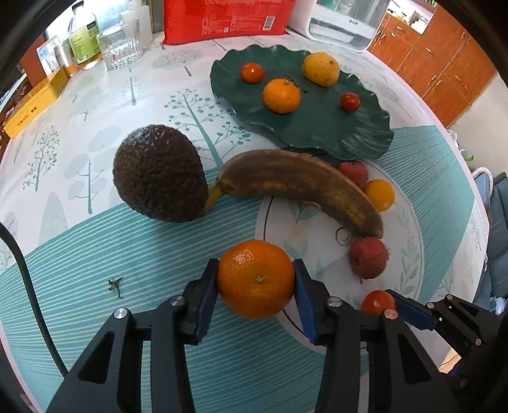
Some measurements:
width of the small orange at (256, 271)? 0.042 m
Which sits closer to the camera, the white leaf-printed plate at (307, 234) or the dark green scalloped plate at (320, 124), in this frame? The white leaf-printed plate
Compute the depth of the small orange at (256, 271) in camera coordinates. 0.096 m
Roughly how far is the small orange at (256, 271) from the dark green scalloped plate at (320, 124) in the actual scene? 0.180 m
